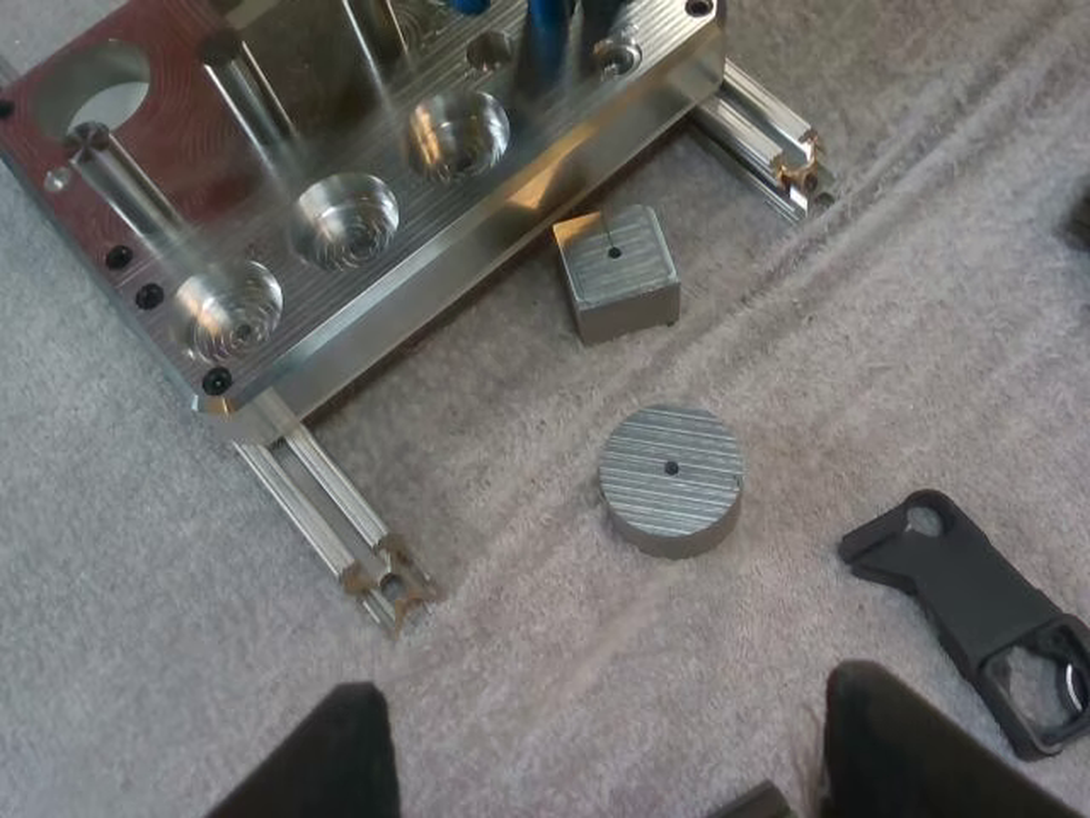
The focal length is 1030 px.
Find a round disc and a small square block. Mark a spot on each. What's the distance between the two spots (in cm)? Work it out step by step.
Round disc: pixel (673, 483), depth ≈ 35.4 cm
Small square block: pixel (617, 275), depth ≈ 38.7 cm
Gap across the image ≈ 7.8 cm
Depth gap = 38.7 - 35.4 = 3.3 cm
Distance = √(gap across the image² + depth gap²) = √(7.8² + 3.3²) = 8.5 cm
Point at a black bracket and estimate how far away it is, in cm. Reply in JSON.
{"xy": [971, 588], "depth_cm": 34.3}
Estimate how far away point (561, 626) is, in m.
0.37
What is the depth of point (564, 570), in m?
0.38
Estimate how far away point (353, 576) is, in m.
0.36
